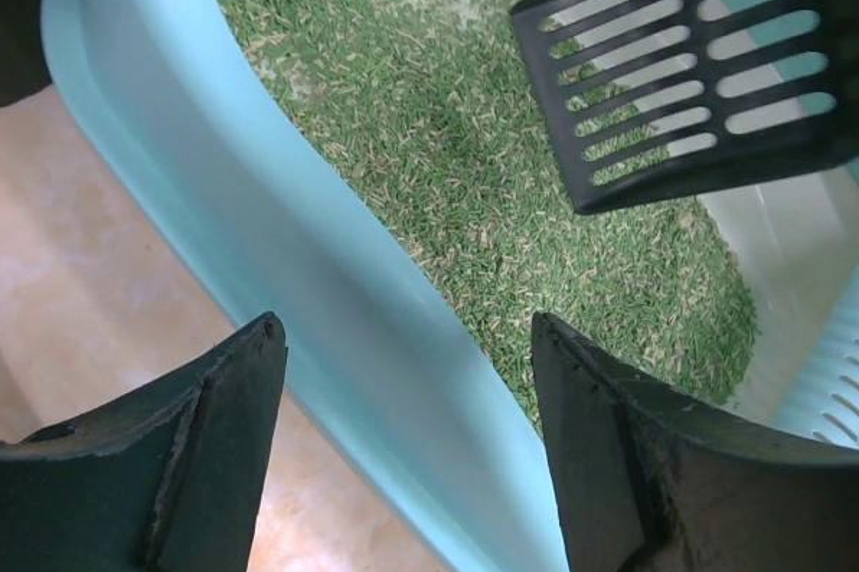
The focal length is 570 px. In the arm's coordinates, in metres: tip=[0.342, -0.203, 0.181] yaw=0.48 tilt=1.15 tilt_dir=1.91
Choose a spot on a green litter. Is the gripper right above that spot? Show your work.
Green litter: pixel (374, 30)
Spot straight below the gripper: (396, 333)
Error right in the image: about 0.022 m, ignoring height (the point only appears left of the landing spot because of the viewpoint)
Error up in the image: about 0.200 m
Image right, in the arm's axes = (cos(yaw), sin(yaw)) = (cos(0.48), sin(0.48)) = (0.887, 0.462)
Image up, in the arm's axes = (-sin(yaw), cos(yaw)) = (-0.462, 0.887)
Move = error right * image right + error up * image up = 0.022 * (0.887, 0.462) + 0.200 * (-0.462, 0.887) = (-0.073, 0.188) m
Target = tip + move = (0.342, -0.203) + (-0.073, 0.188) = (0.269, -0.015) m
Distance to move = sqrt((-0.073)^2 + 0.188^2) = 0.202 m
Lined up (within 0.02 m)? 0.202 >= 0.02, so no
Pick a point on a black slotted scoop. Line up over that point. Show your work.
Black slotted scoop: pixel (668, 110)
Spot straight below the gripper: (396, 333)
Error right in the image: about 0.113 m
Error up in the image: about 0.092 m
Image right, in the arm's axes = (cos(yaw), sin(yaw)) = (cos(0.48), sin(0.48)) = (0.887, 0.462)
Image up, in the arm's axes = (-sin(yaw), cos(yaw)) = (-0.462, 0.887)
Move = error right * image right + error up * image up = 0.113 * (0.887, 0.462) + 0.092 * (-0.462, 0.887) = (0.058, 0.134) m
Target = tip + move = (0.342, -0.203) + (0.058, 0.134) = (0.400, -0.069) m
Distance to move = sqrt(0.058^2 + 0.134^2) = 0.146 m
Lined up before the move (within 0.02 m)? 0.146 >= 0.02, so no
